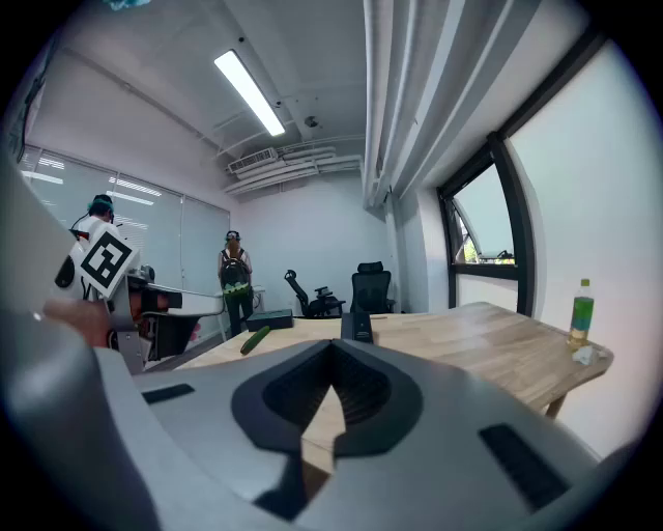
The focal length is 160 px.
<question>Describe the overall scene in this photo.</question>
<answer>A gripper reaches toward a light wooden table in a white-walled room with exposed pipes and a bright ceiling light. A few objects, including a bottle and a long green item, sit on the table. Two people stand at the left, and black office chairs are in the background.</answer>
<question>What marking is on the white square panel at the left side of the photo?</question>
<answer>It has a black-and-white, blocky square pattern like a fiducial marker.</answer>
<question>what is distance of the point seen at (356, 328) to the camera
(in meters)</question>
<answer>0.56 meters</answer>
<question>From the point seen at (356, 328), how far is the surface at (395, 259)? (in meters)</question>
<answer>1.77 meters</answer>
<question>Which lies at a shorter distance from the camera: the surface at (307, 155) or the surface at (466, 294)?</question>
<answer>The surface at (466, 294)</answer>
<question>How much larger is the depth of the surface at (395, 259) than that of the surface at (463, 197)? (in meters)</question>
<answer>0.88 meters</answer>
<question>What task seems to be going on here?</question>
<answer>Handling tabletop objects with a gripper</answer>
